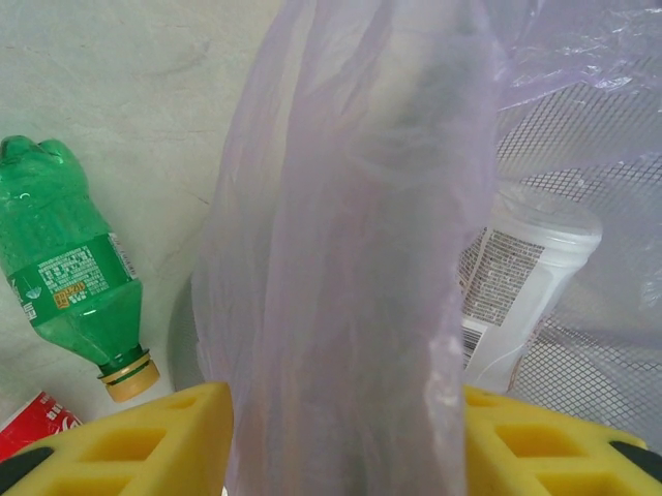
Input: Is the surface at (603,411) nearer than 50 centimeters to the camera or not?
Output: Yes
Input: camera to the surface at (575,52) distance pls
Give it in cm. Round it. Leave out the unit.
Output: 15
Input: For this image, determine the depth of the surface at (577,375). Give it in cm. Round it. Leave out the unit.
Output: 27
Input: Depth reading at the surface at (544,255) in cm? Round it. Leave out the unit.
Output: 20
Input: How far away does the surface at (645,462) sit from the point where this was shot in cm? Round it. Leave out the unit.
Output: 6
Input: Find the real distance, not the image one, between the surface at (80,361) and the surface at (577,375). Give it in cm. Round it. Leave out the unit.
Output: 33
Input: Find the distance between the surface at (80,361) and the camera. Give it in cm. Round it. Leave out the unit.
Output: 26
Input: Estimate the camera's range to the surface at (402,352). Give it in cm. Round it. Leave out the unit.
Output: 8
